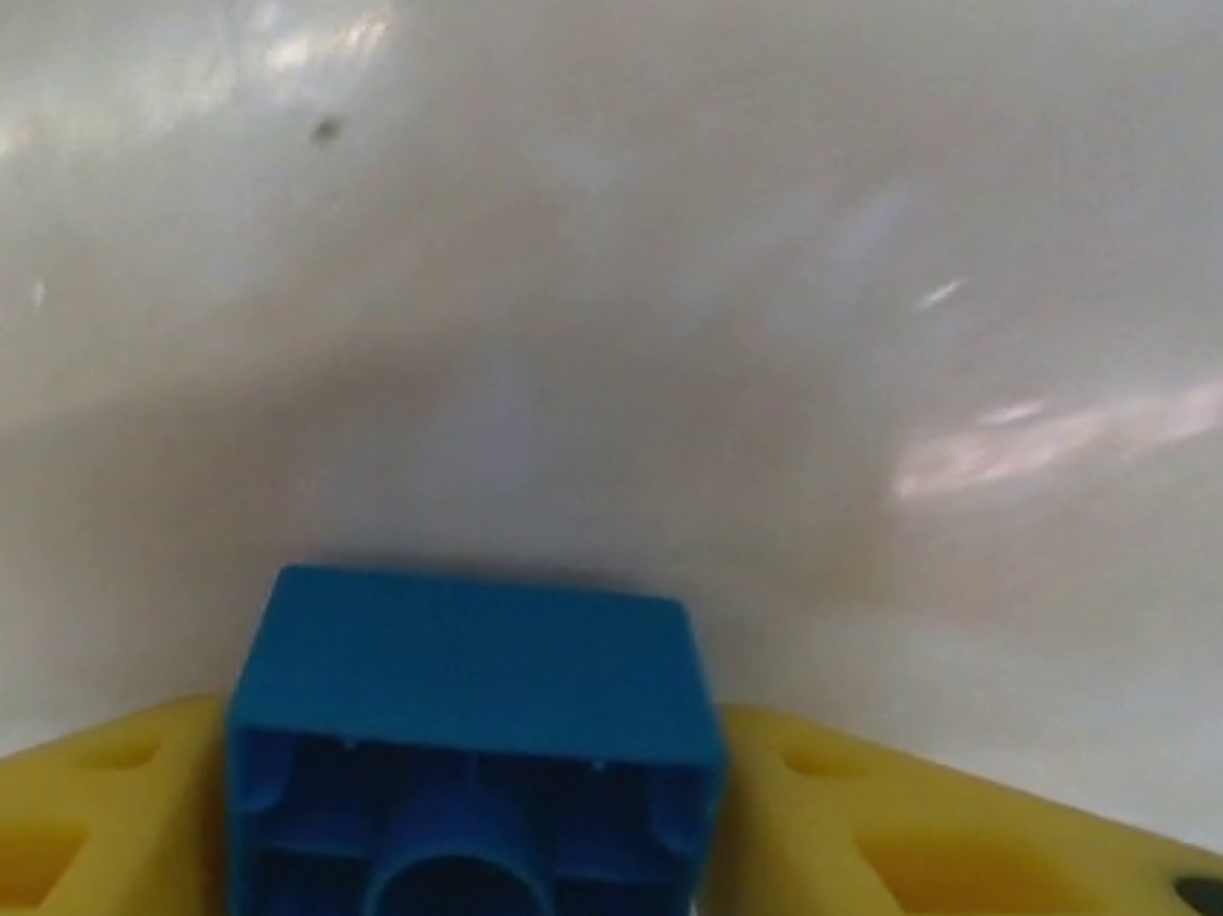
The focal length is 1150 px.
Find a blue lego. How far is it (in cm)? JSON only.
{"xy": [477, 765], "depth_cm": 8.1}
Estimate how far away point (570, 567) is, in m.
0.094
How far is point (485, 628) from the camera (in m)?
0.087
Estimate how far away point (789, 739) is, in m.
0.082
